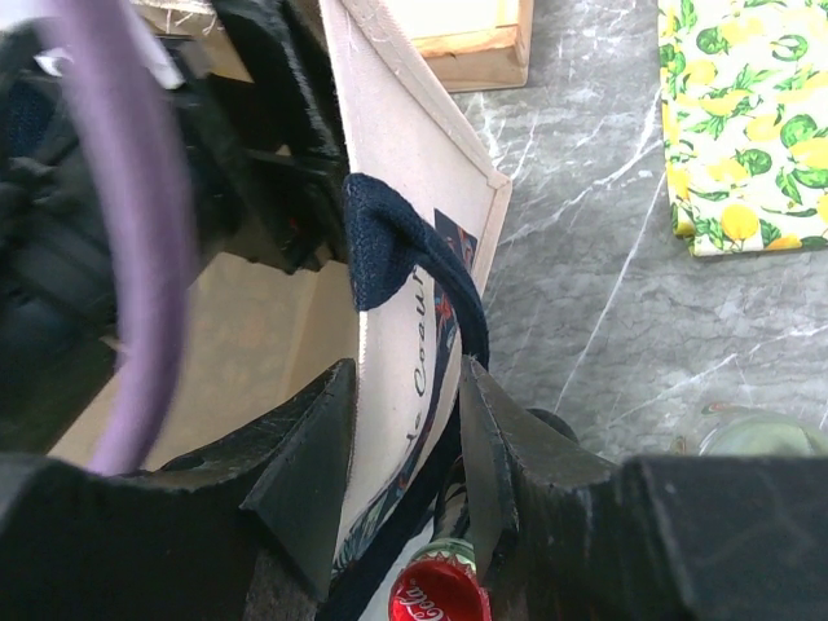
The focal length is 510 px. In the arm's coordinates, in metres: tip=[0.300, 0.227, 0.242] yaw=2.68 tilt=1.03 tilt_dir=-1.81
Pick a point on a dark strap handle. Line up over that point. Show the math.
Dark strap handle: at (388, 233)
Going straight down, the gripper lands at: (529, 370)
Error right in the picture ≈ -0.003 m
Error up in the picture ≈ 0.039 m
Picture right, in the arm's axes = (cos(yaw), sin(yaw)) = (cos(2.68), sin(2.68)) = (-0.895, 0.445)
Picture up, in the arm's axes = (-sin(yaw), cos(yaw)) = (-0.445, -0.895)
Move = error right · picture right + error up · picture up = -0.003 · (-0.895, 0.445) + 0.039 · (-0.445, -0.895) = (-0.015, -0.036) m
New position = tip + move = (0.300, 0.227) + (-0.015, -0.036) = (0.285, 0.191) m
Distance to move = √((-0.015)² + (-0.036)²) = 0.039 m
Lined up before the move (within 0.02 m)? 0.039 ≥ 0.02, so no
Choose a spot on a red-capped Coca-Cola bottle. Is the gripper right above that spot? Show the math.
Red-capped Coca-Cola bottle: at (434, 598)
Going straight down, the gripper lands at: (529, 370)
Error right in the picture ≈ 0.012 m (measured parallel to the ground, though from here the point appears left of the landing spot)
Error up in the picture ≈ -0.058 m
Picture right, in the arm's axes = (cos(yaw), sin(yaw)) = (cos(2.68), sin(2.68)) = (-0.895, 0.445)
Picture up, in the arm's axes = (-sin(yaw), cos(yaw)) = (-0.445, -0.895)
Move = error right · picture right + error up · picture up = 0.012 · (-0.895, 0.445) + (-0.058) · (-0.445, -0.895) = (0.015, 0.057) m
New position = tip + move = (0.300, 0.227) + (0.015, 0.057) = (0.315, 0.284) m
Distance to move = √(0.015² + 0.057²) = 0.059 m
Lined up (within 0.02 m)? 0.059 ≥ 0.02, so no
